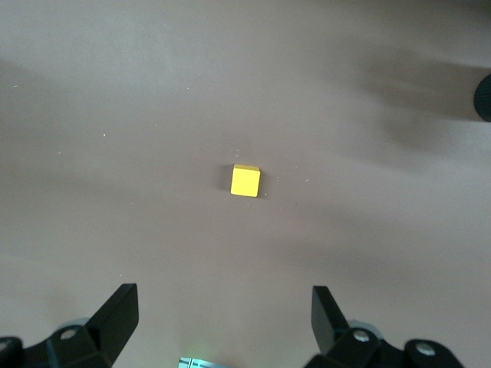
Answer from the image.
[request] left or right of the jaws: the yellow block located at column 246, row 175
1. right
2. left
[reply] 1. right
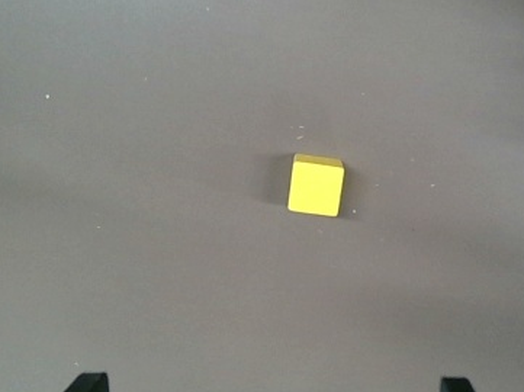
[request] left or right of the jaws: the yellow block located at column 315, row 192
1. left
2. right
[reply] 2. right
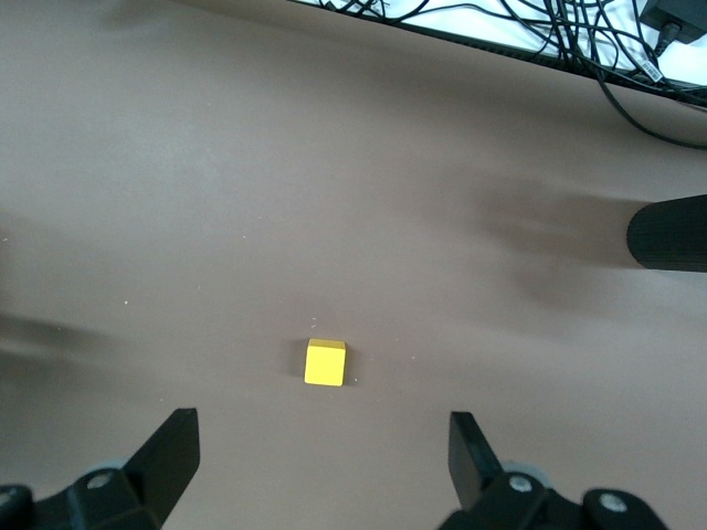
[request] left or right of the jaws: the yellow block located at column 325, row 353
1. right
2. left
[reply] 2. left
